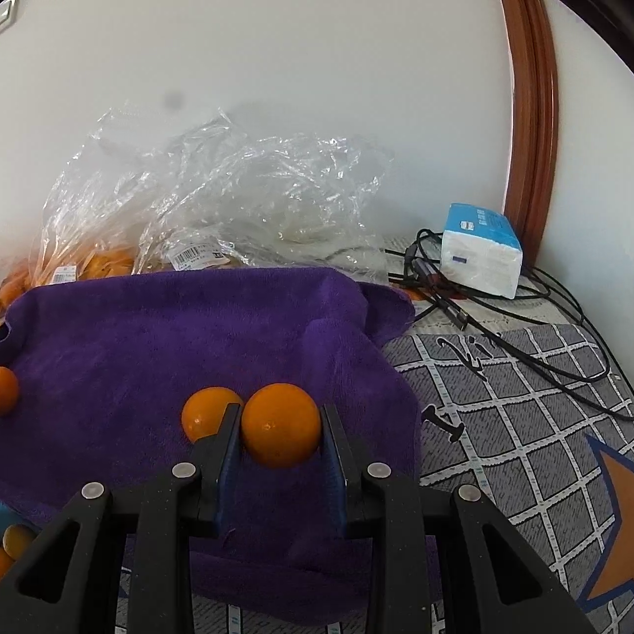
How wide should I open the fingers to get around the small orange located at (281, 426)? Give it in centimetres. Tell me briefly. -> Around 2.8 centimetres, I'd say.
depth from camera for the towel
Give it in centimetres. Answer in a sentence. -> Its depth is about 21.1 centimetres.
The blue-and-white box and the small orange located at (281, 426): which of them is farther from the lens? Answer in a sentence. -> It would be the blue-and-white box.
